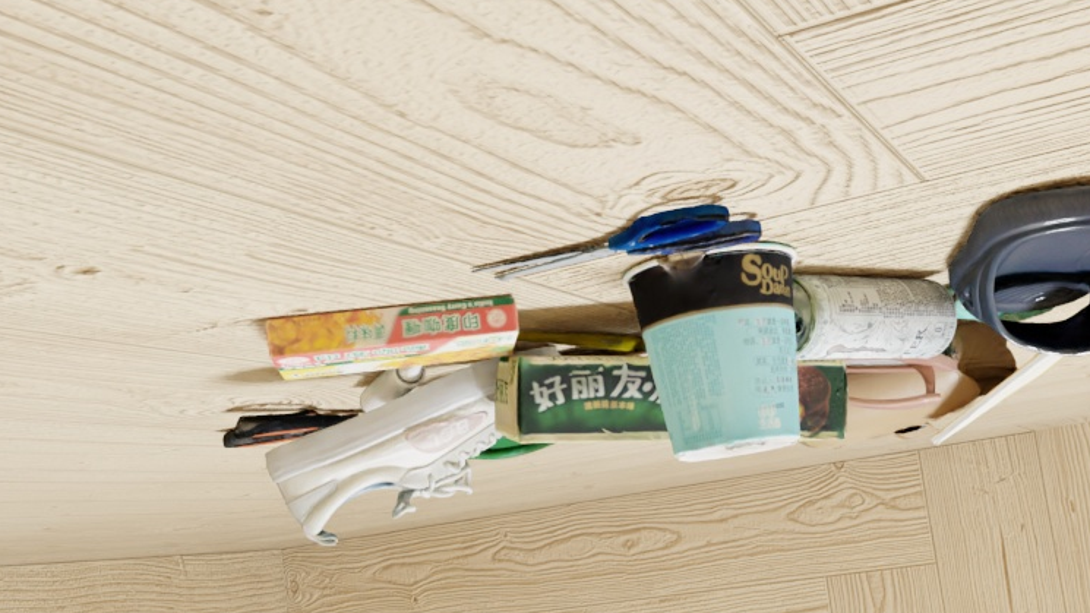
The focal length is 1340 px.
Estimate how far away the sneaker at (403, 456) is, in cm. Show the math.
Edge pixels: (270, 479), (496, 393)
Actual size across the line of sight ~ 18.6 cm
Apparent size = sqrt((496 - 270)**2 + (479 - 393)**2) = 242 px
Depth = focal length * actual size / apparent size = 1340 * 18.6 / 242 = 103.0 cm
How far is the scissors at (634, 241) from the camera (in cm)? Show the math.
Edge pixels: (472, 269), (762, 225)
Actual size across the line of sight ~ 16.1 cm
Apparent size = sqrt((762 - 472)**2 + (269 - 225)**2) = 293 px
Depth = focal length * actual size / apparent size = 1340 * 16.1 / 293 = 73.6 cm
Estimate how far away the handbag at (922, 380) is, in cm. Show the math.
Edge pixels: (805, 416), (1016, 362)
Actual size across the line of sight ~ 19.0 cm
Apparent size = sqrt((1016 - 805)**2 + (416 - 362)**2) = 218 px
Depth = focal length * actual size / apparent size = 1340 * 19.0 / 218 = 116.8 cm
